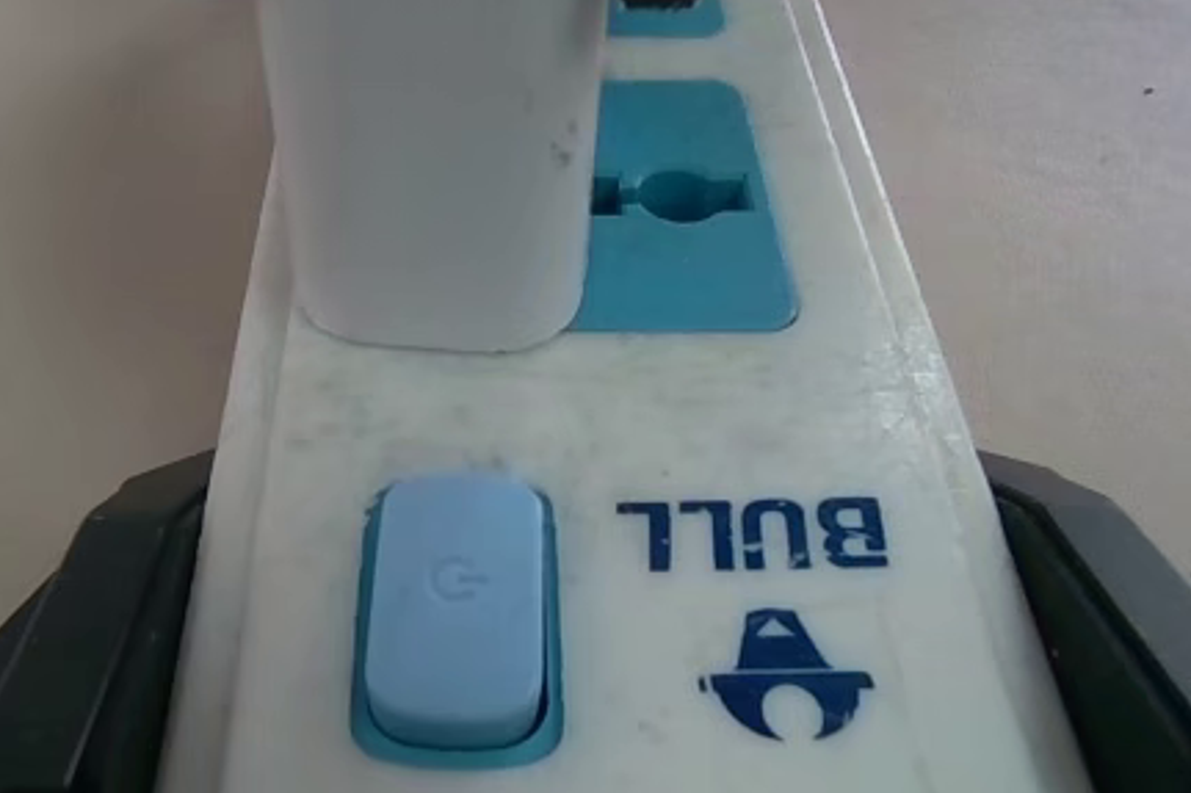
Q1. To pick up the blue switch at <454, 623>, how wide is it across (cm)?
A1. I'd estimate 1.2 centimeters.

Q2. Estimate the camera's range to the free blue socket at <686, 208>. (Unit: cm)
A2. 10.3 centimeters, roughly.

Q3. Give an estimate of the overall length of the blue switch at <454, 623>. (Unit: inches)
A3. About 0.7 inches.

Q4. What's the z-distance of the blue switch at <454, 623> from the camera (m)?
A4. Estimated at 0.069 meters.

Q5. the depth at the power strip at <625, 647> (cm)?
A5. The power strip at <625, 647> sits about 7.1 centimeters away.

